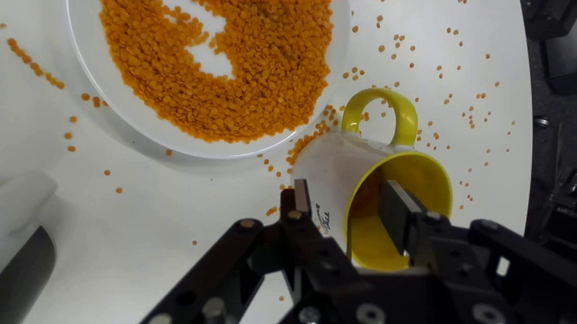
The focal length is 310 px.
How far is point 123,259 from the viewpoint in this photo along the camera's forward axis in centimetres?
23.4

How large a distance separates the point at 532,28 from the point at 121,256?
510 mm

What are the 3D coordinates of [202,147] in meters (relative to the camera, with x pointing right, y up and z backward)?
(-0.058, 0.010, -0.221)

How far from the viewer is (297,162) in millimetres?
256

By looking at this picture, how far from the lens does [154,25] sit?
0.658 ft

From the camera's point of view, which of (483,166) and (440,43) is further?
(483,166)

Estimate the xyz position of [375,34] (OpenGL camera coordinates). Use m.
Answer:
(0.079, 0.109, -0.264)

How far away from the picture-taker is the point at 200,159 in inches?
9.36

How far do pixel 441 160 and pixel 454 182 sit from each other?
3.6cm

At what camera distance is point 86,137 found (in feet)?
0.683

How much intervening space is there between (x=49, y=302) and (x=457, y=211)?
0.388 m

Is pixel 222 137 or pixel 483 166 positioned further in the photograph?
pixel 483 166

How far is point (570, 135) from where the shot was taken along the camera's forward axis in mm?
1481

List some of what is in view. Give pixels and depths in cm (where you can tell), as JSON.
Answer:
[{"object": "white plate", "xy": [80, 54], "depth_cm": 18.6}, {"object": "thin dark handle", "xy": [348, 240]}, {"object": "white mug", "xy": [331, 173], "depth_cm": 20.5}]

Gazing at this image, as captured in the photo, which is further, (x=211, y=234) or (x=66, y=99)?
(x=211, y=234)

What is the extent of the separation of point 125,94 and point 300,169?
0.135 m

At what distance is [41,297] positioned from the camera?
22.1cm

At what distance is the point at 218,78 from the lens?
0.732 ft
